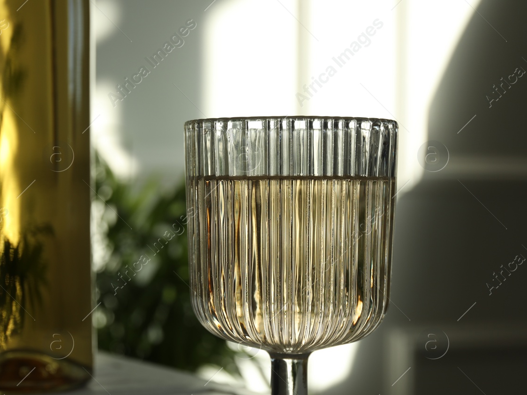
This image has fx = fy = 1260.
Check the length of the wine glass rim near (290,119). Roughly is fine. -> 8 centimetres
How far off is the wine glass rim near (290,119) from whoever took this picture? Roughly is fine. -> 50 centimetres
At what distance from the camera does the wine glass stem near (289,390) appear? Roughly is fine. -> 52 centimetres
